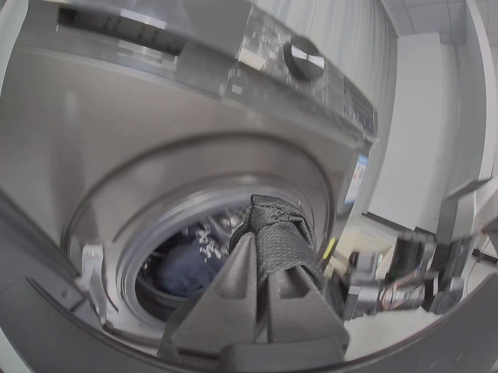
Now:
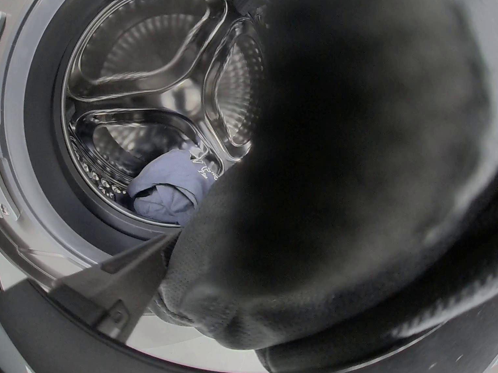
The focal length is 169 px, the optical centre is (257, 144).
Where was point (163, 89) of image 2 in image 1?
hidden
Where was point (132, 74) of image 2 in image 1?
hidden
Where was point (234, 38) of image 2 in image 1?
hidden
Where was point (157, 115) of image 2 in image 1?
hidden
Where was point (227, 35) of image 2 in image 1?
hidden
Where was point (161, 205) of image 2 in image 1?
[181, 285]
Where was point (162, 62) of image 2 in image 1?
hidden
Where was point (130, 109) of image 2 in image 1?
hidden
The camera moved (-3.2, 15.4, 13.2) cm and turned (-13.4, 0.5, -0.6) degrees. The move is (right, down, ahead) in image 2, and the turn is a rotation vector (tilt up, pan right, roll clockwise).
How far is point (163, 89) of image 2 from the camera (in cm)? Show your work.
Same point in image 1: hidden, so can't triangulate
Depth: about 31.7 cm
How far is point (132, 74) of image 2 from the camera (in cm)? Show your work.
Same point in image 1: hidden, so can't triangulate
Depth: about 28.0 cm
